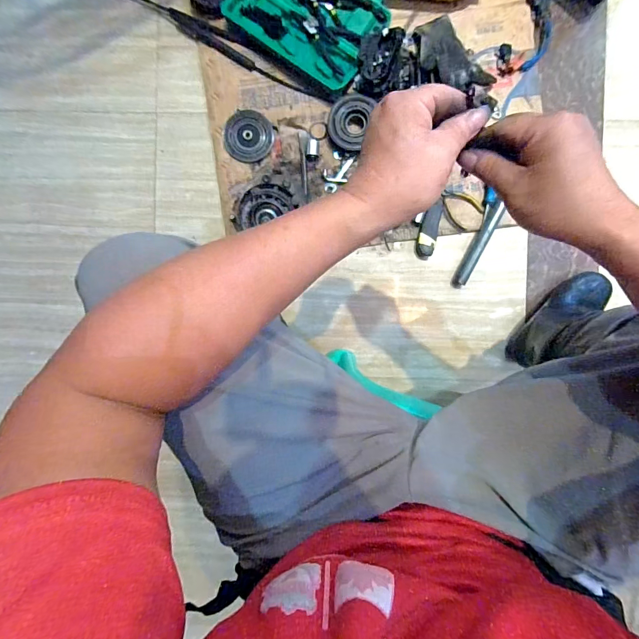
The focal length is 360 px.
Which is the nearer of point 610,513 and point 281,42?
point 610,513

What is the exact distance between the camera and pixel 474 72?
676 millimetres

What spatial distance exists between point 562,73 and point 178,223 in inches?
34.88

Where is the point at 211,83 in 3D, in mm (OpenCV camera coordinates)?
(-230, -507, 756)

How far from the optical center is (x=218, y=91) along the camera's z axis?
0.75m

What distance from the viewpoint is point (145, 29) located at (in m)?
0.79

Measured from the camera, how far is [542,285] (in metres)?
0.73

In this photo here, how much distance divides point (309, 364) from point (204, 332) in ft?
0.54

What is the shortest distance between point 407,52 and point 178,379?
2.577ft

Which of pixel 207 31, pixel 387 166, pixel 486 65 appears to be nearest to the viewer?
pixel 387 166

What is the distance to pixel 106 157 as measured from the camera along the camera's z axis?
82.5 centimetres

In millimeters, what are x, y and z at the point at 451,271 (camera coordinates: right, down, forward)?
(286, -104, 746)

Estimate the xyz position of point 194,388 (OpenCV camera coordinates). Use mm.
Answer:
(-88, 48, 273)

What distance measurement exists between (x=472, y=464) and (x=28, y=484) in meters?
0.38

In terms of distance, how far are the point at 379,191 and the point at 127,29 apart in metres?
0.93

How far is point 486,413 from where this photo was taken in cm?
42.7

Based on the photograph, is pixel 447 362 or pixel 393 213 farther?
pixel 447 362

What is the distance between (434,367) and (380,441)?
1.308ft

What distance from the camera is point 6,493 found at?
0.635ft

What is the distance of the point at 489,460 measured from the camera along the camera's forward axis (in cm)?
41.3

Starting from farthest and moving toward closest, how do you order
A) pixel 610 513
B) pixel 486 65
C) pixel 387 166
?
pixel 486 65 → pixel 610 513 → pixel 387 166

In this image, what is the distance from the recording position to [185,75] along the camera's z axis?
2.522ft
